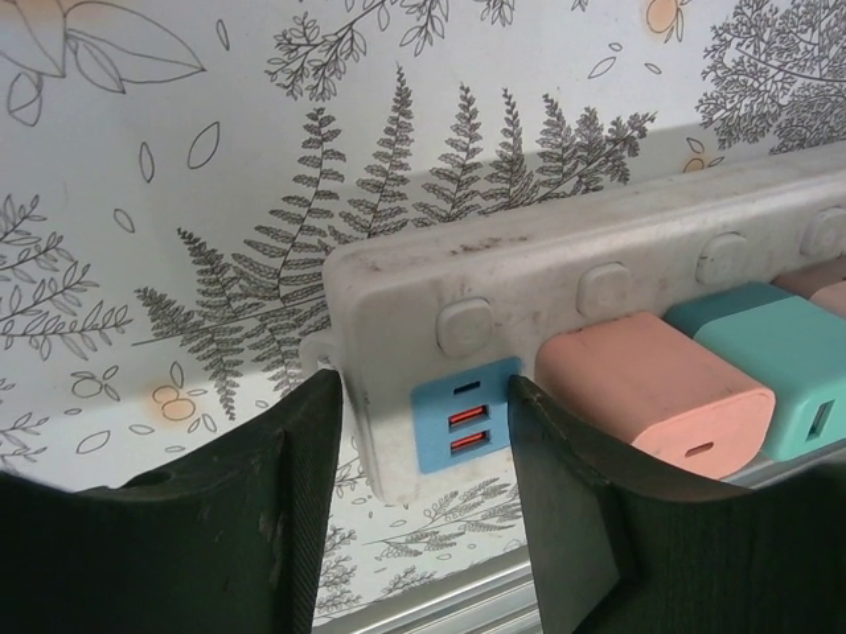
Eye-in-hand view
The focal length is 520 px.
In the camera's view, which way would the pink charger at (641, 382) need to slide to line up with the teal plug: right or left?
right
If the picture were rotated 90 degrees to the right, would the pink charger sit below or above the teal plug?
above
